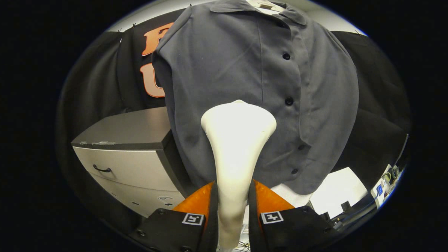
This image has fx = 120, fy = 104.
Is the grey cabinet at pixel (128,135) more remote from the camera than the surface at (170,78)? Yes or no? yes
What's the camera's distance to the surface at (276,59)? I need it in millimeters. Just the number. 183
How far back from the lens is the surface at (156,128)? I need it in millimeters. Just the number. 305
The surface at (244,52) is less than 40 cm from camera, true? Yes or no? yes
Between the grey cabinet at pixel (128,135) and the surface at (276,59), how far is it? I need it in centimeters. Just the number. 43.2
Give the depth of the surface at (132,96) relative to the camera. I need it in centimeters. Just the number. 93.5
